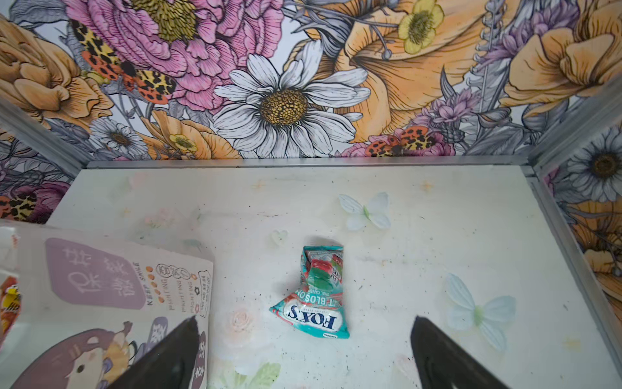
1. left or right of the gripper, the green packet? Reply in plain English.
The lateral correction needed for the green packet is to the right.
2. Estimate how much forward motion is left before the fingertips draw level with the green packet. Give it in mm. Reply in plain English.
The along-axis distance from the fingertips to the green packet works out to 164mm.
